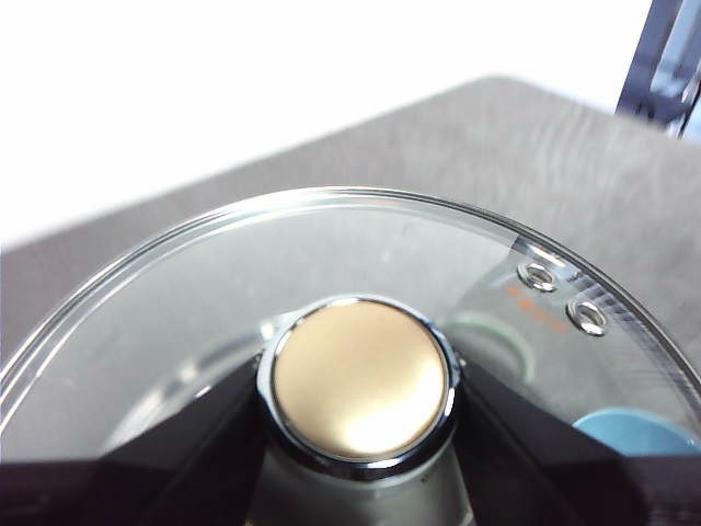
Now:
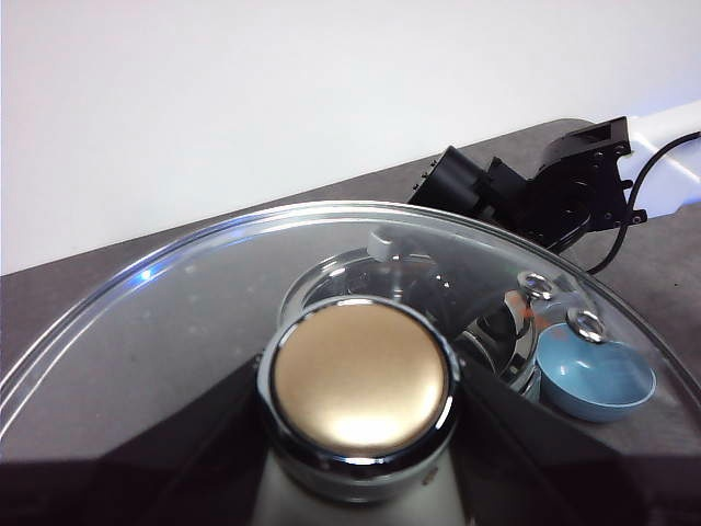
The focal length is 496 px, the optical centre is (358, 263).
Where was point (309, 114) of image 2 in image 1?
[153, 83]
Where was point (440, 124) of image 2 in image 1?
[346, 91]
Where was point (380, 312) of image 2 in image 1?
moved
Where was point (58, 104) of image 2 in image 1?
out of view
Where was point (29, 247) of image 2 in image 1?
out of view
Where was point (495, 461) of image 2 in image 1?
on the gripper
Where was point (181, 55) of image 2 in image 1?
out of view
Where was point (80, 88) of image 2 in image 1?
out of view
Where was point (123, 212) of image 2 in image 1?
out of view
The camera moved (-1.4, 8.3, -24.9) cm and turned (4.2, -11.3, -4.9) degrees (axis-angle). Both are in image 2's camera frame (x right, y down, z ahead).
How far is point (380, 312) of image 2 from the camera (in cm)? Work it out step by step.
Match in image 1: it moved, so can't triangulate
Estimated depth ≈ 11.3 cm
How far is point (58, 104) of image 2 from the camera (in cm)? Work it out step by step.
Match in image 1: out of view, so can't triangulate
Estimated depth ≈ 68.0 cm
